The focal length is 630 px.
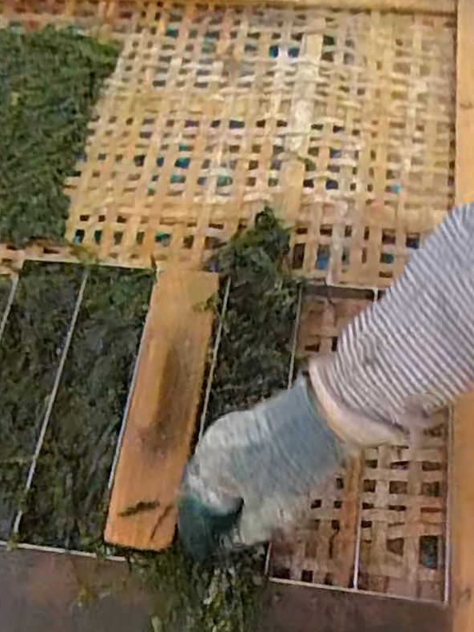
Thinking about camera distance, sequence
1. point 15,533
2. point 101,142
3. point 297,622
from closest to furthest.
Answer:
point 297,622 < point 15,533 < point 101,142

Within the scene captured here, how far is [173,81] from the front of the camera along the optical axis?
2.278 feet

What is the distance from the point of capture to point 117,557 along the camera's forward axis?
16.20 inches

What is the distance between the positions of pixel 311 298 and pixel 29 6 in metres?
0.475

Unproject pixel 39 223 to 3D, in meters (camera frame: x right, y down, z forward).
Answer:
(-0.176, -0.078, 0.591)

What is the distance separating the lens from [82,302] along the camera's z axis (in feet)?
1.749

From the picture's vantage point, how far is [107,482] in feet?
1.459

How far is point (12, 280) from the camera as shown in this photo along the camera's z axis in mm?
550

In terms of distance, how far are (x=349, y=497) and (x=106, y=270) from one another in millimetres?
276

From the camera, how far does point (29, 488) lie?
44.9cm

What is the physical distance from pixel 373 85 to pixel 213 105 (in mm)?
159

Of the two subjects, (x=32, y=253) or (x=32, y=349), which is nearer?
(x=32, y=349)

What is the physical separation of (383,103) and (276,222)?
181 millimetres

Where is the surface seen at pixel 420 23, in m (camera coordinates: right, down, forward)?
(0.194, -0.298, 0.727)

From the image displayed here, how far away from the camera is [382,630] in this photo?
0.379m

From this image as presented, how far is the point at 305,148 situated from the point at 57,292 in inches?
10.53

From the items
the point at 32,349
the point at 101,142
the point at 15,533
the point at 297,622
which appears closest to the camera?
the point at 297,622

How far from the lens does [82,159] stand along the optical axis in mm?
636

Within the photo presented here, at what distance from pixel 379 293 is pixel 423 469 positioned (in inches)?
5.94

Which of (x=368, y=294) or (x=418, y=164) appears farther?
(x=418, y=164)

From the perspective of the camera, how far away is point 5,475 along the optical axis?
45.4 cm

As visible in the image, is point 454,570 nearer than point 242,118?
Yes

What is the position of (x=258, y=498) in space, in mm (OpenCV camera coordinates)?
(14, 114, 380)
